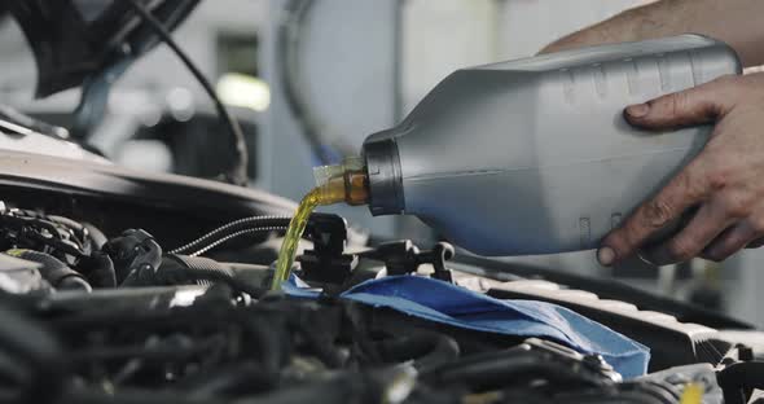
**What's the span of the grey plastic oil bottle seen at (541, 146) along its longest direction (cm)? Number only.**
28.7

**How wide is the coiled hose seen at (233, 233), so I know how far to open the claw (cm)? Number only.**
1.3

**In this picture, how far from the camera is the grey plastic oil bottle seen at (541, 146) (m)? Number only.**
1.010

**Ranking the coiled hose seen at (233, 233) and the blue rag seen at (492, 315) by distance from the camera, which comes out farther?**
coiled hose

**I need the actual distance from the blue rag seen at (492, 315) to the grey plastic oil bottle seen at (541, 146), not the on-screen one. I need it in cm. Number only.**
15.0

